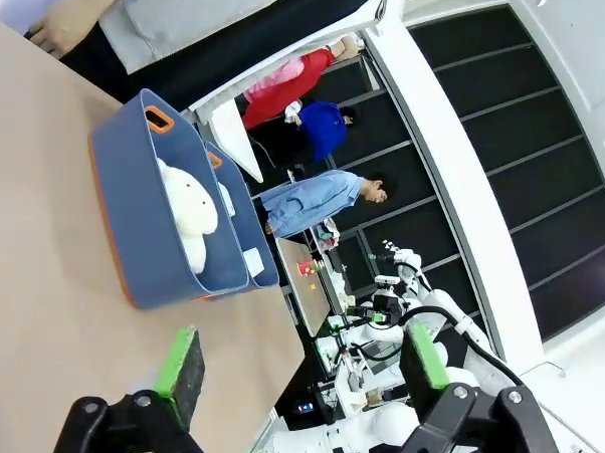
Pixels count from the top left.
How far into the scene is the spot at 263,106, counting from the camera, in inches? About 92.0 inches from the camera.
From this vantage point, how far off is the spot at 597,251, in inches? About 128.6 inches.
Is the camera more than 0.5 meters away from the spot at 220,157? yes
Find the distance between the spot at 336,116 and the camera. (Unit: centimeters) Roughly 327.5 centimeters.
